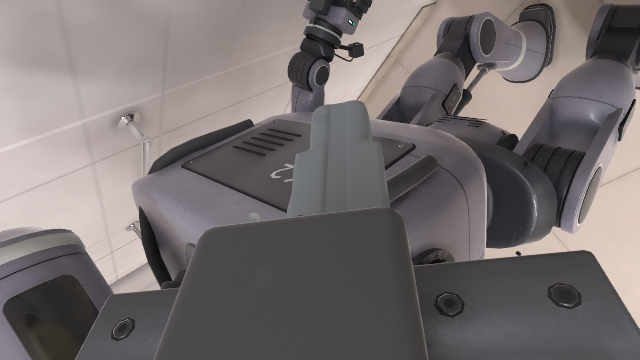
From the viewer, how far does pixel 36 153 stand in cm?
68.1

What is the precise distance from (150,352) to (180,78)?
0.782 metres

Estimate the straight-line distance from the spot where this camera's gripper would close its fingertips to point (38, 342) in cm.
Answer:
23.5

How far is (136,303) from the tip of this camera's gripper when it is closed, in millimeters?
100

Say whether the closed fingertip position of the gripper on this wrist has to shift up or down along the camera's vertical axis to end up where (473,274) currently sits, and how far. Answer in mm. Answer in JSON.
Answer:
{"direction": "down", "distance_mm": 35}

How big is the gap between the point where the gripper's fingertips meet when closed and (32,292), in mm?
237

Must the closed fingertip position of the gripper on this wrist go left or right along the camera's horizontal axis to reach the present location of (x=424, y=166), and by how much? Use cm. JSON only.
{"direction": "right", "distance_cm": 7.9}

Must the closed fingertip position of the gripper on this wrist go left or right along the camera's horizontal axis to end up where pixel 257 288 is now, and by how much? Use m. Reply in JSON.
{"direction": "left", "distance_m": 0.018}

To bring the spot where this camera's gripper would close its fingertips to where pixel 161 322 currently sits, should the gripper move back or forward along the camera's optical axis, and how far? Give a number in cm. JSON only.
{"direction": "back", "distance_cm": 8.1}

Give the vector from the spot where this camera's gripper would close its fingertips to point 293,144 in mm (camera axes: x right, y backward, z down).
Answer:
(-39, -282, -21)

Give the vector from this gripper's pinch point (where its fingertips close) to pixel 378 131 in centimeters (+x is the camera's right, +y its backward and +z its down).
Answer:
(5.4, -27.5, -3.4)

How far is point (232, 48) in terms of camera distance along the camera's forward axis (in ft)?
2.658

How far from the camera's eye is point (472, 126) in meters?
0.646

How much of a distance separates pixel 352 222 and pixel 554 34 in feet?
4.544

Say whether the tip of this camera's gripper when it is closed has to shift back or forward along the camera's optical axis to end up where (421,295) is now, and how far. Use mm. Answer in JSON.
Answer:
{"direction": "back", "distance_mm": 89}

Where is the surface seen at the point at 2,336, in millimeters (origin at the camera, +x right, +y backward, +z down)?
(-191, -238, 94)

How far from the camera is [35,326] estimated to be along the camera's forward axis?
0.246 metres

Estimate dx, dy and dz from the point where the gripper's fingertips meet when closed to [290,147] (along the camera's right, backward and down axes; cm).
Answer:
(-4.2, -27.6, -1.7)

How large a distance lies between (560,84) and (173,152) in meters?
0.617

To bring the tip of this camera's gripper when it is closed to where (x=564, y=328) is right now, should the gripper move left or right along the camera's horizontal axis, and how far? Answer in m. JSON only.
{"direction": "right", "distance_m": 0.027}
